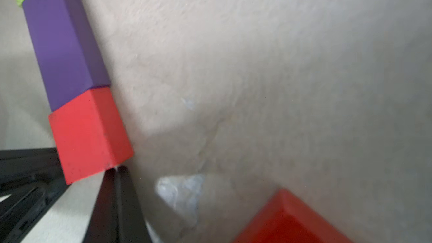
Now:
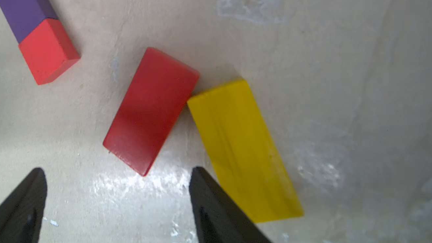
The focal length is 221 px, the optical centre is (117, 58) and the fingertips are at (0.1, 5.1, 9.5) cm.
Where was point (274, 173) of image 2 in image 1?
out of view
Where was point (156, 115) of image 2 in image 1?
out of view
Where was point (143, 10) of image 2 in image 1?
[266, 109]
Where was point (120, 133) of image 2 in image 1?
out of view
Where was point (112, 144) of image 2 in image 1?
out of view
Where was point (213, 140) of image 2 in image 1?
out of view
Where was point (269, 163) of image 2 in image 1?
out of view
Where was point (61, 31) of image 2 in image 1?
[111, 109]
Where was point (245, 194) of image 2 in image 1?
out of view
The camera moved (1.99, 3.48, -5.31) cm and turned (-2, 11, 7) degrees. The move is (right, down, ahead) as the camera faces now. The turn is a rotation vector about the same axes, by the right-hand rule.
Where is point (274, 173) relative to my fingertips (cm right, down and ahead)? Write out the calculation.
Match in image 1: out of view, so can't triangulate
Depth: about 10.0 cm
Right of the camera: about 7.1 cm
Down from the camera: about 4.9 cm
From the fingertips = (right, down, depth) - fingertips = (7.1, 4.9, 10.0) - (0.1, 5.1, 9.5) = (7.0, -0.2, 0.5) cm
Between the fingers? no
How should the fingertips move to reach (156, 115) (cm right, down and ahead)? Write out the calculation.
Match in image 1: out of view, so can't triangulate
Depth: about 11.8 cm
Right of the camera = (x - centre x) * depth / focal length = (156 - 117) * 11.8 / 221 = 2.1 cm
Down from the camera = (y - centre y) * depth / focal length = (115 - 58) * 11.8 / 221 = 3.0 cm
From the fingertips = (right, down, depth) - fingertips = (2.1, 3.0, 11.8) - (0.1, 5.1, 9.5) = (2.0, -2.1, 2.3) cm
Between the fingers? no
